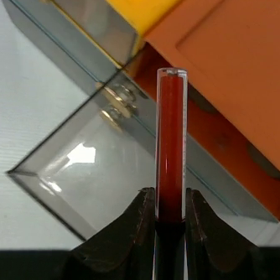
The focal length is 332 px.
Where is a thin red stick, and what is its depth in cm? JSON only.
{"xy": [170, 141], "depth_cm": 12.8}
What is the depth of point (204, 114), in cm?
25.2
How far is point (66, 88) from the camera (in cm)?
39.2
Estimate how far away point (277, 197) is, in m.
0.258
